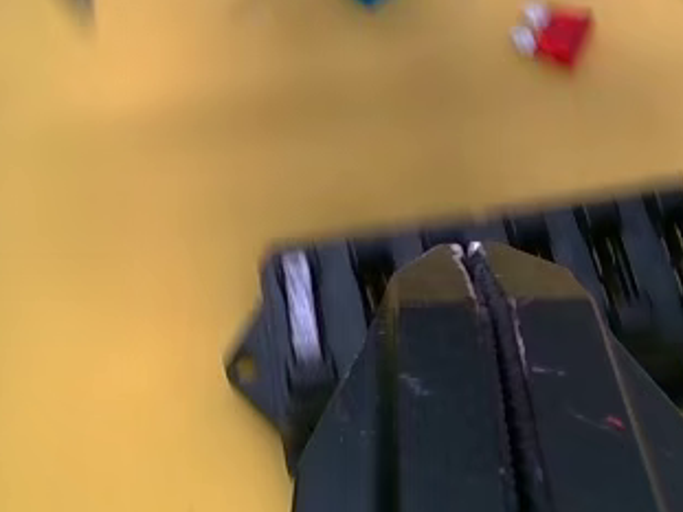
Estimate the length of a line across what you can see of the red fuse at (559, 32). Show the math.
Physical span ~ 1.9 cm
Edge pixels: (520, 20), (585, 41)
Span in the image = sqrt((585 - 520)**2 + (41 - 20)**2) = 68 px
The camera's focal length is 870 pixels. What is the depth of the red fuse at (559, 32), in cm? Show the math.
Distance = focal length * physical span / span in the image = 870 * 1.9 / 68 = 24.3 cm
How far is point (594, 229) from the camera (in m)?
0.175
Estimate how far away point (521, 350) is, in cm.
7.2
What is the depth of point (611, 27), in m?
0.240
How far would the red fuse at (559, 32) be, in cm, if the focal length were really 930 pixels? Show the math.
Distance = focal length * physical span / span in the image = 930 * 1.9 / 68 = 26.0 cm
